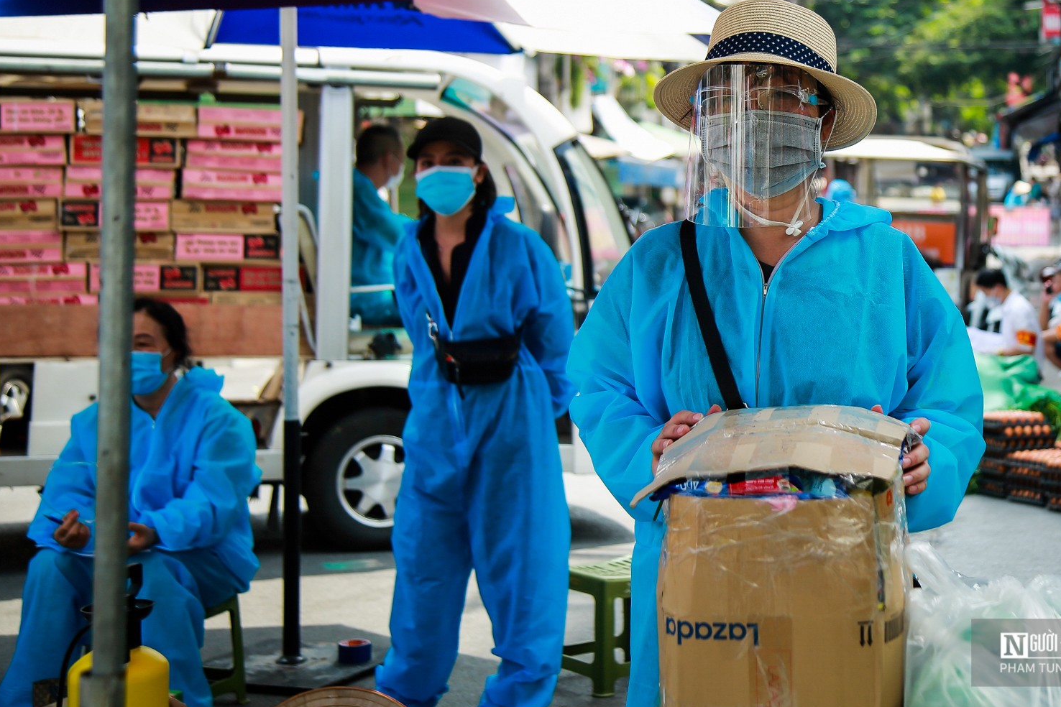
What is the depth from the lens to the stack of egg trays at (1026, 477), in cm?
805.5
